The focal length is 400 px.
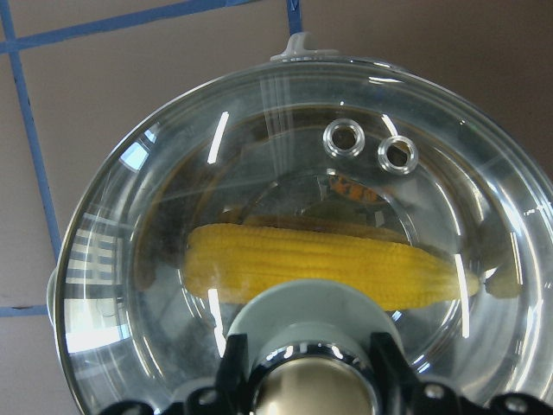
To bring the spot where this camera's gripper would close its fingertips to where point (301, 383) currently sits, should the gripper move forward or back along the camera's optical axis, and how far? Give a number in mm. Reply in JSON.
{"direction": "back", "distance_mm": 31}

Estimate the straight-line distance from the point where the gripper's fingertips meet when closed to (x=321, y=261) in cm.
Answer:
8.1

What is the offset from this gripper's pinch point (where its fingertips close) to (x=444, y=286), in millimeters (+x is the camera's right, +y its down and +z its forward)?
(83, -13, 70)

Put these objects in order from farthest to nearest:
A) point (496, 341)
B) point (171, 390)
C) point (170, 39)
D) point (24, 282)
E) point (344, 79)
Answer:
point (24, 282) → point (170, 39) → point (171, 390) → point (496, 341) → point (344, 79)

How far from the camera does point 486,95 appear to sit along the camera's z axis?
28.8cm

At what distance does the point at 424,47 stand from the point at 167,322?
25.7 centimetres

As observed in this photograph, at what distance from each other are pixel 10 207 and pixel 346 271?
12.63 inches

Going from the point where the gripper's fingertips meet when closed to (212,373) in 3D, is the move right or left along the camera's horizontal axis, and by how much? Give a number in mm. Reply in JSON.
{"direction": "left", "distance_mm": 54}

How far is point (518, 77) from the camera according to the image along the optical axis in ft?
0.926

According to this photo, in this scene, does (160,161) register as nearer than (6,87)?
Yes

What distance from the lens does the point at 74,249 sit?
198 mm

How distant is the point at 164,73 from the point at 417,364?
11.18 inches

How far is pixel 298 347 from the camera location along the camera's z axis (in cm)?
13.6

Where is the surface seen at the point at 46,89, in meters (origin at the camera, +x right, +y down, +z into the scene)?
(-0.202, -0.099, 0.341)

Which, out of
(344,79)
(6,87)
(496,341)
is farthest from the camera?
(6,87)

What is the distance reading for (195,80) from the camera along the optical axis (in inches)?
12.57

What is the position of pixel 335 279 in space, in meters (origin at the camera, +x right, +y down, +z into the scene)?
(0.032, 0.044, 0.234)

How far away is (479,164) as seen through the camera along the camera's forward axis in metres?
0.187

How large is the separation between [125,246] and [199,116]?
0.081 m

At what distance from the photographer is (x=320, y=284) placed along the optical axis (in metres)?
0.159

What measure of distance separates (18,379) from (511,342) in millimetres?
446

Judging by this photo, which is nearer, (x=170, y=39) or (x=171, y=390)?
(x=171, y=390)

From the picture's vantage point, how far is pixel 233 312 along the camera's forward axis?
243mm

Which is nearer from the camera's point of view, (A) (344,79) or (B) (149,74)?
(A) (344,79)

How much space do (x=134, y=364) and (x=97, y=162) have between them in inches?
7.58

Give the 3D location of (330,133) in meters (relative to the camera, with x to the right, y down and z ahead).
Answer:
(0.027, -0.039, 0.218)

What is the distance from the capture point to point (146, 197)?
8.33 inches
